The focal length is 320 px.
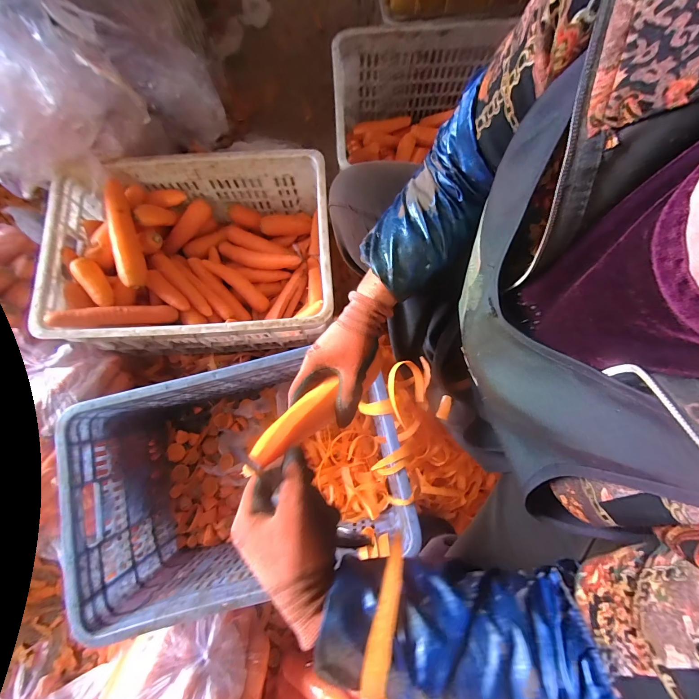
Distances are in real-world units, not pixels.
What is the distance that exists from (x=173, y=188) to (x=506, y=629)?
35.29 inches

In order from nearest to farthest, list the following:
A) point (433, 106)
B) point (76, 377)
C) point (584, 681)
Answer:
point (584, 681) < point (76, 377) < point (433, 106)

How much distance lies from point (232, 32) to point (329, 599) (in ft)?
5.096

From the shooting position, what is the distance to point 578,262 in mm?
187

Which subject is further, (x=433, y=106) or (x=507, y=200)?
(x=433, y=106)

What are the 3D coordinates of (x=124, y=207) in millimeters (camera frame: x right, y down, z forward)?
(-438, -277, 626)

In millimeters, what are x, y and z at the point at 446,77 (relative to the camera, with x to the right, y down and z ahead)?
(247, -691, 814)

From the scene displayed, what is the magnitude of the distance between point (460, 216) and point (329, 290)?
0.287m

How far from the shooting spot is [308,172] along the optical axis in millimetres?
680

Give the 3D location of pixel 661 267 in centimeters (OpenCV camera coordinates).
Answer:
(12.8, -3.4, 13.1)

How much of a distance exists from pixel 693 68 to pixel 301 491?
0.317 meters

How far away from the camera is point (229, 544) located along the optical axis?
2.308 ft

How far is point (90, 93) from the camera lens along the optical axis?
574mm

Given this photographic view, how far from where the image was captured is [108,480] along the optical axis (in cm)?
57.8

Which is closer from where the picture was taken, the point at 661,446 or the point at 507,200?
the point at 661,446

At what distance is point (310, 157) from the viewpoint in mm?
645

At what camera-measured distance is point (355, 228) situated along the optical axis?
41.1 centimetres

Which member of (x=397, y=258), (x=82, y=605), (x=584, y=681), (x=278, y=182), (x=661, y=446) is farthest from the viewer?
(x=278, y=182)

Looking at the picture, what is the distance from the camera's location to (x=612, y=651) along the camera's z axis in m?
0.191

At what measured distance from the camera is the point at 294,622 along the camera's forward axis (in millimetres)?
239

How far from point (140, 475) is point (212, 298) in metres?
0.398

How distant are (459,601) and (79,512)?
57.9cm

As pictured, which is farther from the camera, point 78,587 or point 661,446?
point 78,587
